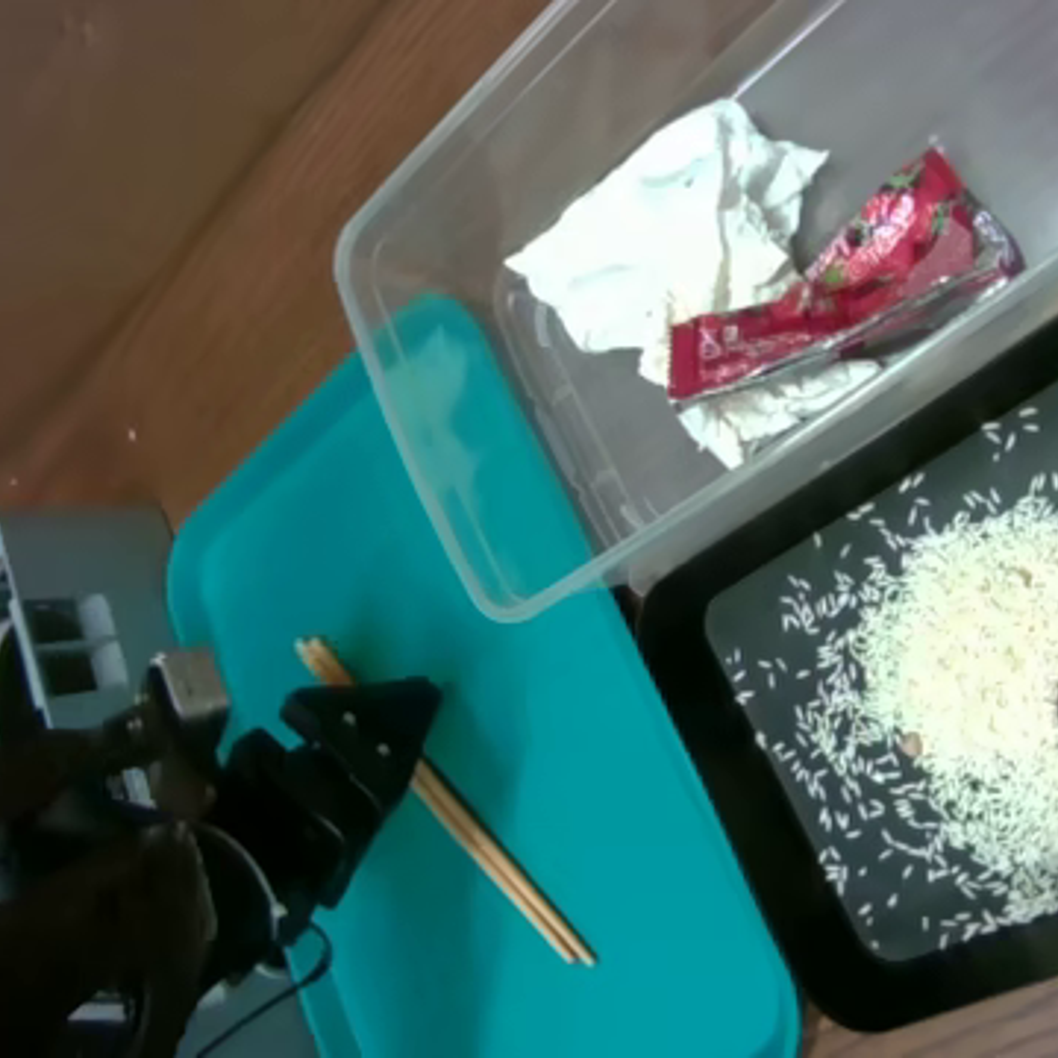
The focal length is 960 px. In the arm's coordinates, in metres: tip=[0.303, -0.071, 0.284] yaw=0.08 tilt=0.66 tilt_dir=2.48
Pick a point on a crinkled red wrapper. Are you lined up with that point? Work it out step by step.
Crinkled red wrapper: at (924, 245)
Where the gripper would land if lowered vertically: (1056, 626)
Error right in the image ≈ -0.044 m
Error up in the image ≈ 0.139 m
Image right, in the arm's axes = (cos(yaw), sin(yaw)) = (cos(0.08), sin(0.08)) = (0.997, 0.080)
Image up, in the arm's axes = (-sin(yaw), cos(yaw)) = (-0.080, 0.997)
Move = error right · image right + error up · image up = -0.044 · (0.997, 0.080) + 0.139 · (-0.080, 0.997) = (-0.055, 0.135) m
Target = tip + move = (0.303, -0.071) + (-0.055, 0.135) = (0.248, 0.064) m
Distance to move = √((-0.055)² + 0.135²) = 0.146 m
Lined up (within 0.02 m)? 0.146 ≥ 0.02, so no
